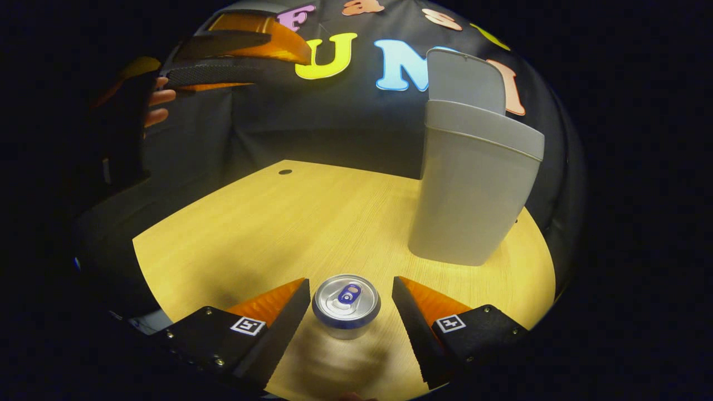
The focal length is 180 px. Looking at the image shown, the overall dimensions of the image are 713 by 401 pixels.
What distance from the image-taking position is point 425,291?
0.113 m

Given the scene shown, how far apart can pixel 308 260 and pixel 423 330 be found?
253 millimetres

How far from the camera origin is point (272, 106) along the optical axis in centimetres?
62.5

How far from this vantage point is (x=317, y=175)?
60.7cm

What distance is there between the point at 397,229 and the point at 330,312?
0.926ft

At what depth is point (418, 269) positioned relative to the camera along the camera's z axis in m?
0.277

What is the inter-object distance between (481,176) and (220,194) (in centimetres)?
69.3

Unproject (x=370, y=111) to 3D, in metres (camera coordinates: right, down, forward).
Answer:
(0.059, -0.377, 0.546)

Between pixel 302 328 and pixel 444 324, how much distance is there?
8.06 inches

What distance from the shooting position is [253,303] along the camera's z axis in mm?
89

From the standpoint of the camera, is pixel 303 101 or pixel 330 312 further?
pixel 303 101

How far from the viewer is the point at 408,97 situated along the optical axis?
1.573 ft

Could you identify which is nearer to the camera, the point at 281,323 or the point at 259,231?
the point at 281,323

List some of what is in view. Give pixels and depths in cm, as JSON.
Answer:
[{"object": "grey garbage bin", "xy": [473, 189], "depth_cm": 20.3}, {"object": "wooden desktop", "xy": [279, 222], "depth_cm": 37.6}, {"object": "silver pop can", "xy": [346, 303], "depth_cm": 12.4}]

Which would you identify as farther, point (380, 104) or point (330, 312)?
point (380, 104)

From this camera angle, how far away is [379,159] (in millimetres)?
635

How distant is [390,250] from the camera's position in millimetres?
317

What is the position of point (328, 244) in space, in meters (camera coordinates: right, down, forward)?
(-0.048, 0.086, 0.327)
